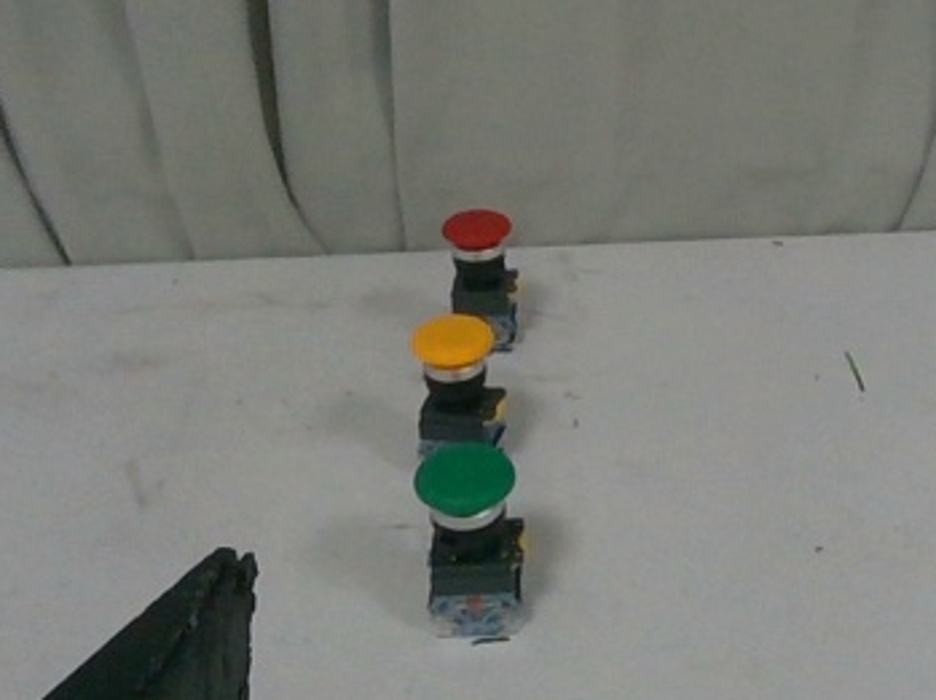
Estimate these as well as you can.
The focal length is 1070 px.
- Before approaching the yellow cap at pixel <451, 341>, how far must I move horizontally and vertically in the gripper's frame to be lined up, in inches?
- Left by 2.5 inches, down by 7.2 inches.
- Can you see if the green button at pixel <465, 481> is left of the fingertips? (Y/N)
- Y.
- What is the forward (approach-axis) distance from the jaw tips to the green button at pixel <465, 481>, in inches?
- Roughly 9.4 inches.
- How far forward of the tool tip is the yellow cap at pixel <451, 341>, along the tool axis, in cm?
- Roughly 33.6 centimeters.
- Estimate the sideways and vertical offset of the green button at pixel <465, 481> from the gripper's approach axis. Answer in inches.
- Left by 1.9 inches, down by 7.3 inches.
